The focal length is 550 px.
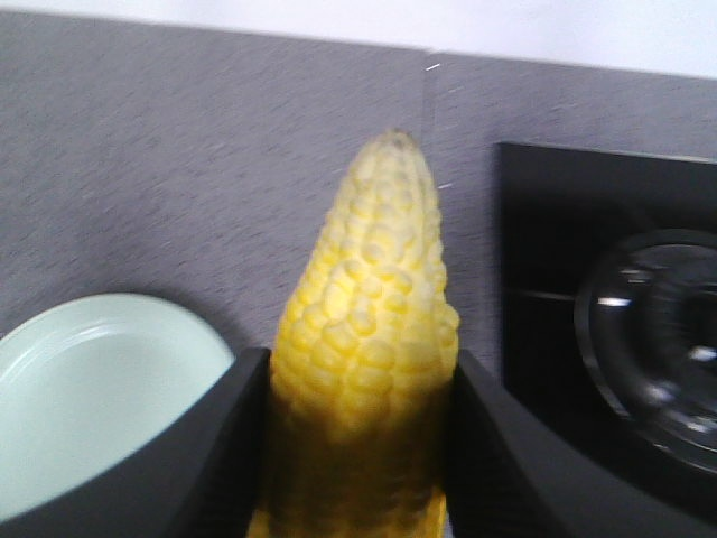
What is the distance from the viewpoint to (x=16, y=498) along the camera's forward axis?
349 millimetres

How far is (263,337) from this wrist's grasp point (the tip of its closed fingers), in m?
0.300

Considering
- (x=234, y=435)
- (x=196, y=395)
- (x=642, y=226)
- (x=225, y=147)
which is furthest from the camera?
(x=225, y=147)

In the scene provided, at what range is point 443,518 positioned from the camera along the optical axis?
11.3 centimetres

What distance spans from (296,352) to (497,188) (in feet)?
1.304

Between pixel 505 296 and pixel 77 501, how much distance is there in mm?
388

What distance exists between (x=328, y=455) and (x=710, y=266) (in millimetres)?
407

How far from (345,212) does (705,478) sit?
1.260 feet

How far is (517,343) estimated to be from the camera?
40.6cm

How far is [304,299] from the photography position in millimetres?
105

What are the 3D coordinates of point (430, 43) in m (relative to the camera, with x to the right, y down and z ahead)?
(0.071, -0.206, 0.542)

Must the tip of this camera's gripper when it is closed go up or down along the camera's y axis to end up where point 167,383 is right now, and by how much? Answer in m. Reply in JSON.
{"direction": "down", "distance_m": 0.061}

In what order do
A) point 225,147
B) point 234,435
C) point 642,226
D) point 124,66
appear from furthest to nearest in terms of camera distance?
1. point 124,66
2. point 225,147
3. point 642,226
4. point 234,435

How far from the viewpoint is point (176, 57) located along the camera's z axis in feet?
1.782

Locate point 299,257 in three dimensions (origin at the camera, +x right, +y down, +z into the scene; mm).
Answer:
(-47, 4, 440)

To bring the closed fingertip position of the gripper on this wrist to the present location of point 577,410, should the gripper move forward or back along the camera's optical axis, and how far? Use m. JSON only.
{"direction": "forward", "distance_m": 0.265}

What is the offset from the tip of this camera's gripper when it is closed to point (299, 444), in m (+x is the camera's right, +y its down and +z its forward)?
(-0.010, 0.004, -0.022)

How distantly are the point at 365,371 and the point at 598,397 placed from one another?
0.351 meters

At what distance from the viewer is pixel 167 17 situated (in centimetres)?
55.5

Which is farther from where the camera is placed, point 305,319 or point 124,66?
point 124,66

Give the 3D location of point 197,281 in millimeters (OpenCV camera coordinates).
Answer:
(-125, 23, 431)

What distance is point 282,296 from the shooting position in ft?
1.397

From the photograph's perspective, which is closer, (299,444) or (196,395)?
(299,444)

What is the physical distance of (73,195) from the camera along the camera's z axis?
471 millimetres

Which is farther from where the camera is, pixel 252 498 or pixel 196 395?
pixel 196 395

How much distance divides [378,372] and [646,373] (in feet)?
1.166

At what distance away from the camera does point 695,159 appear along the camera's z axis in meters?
0.489
